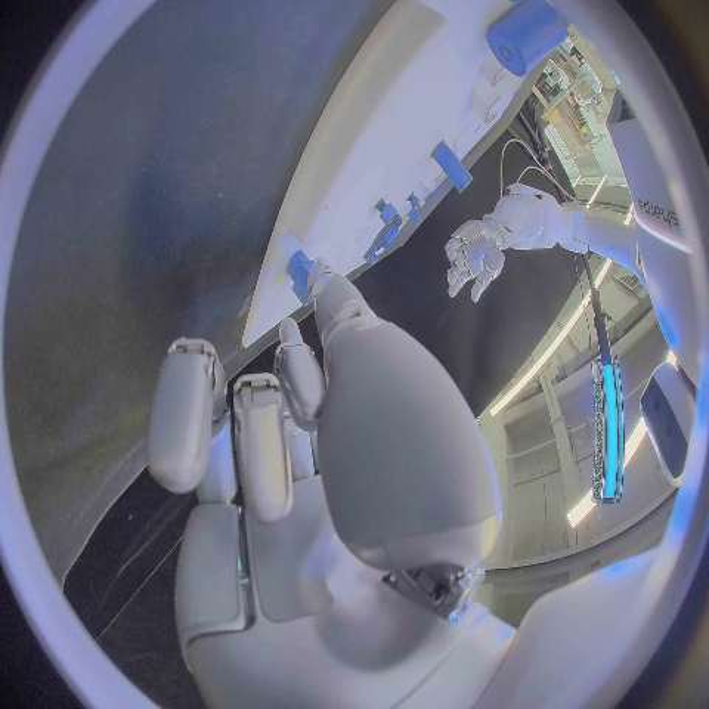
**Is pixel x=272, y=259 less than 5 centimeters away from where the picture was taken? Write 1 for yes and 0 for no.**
0

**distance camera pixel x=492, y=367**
109.2 centimeters.

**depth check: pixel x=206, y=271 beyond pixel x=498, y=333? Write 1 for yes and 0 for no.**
0

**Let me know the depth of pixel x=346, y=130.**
6.1 centimeters.

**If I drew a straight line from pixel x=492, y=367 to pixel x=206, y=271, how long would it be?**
143.1 centimeters.

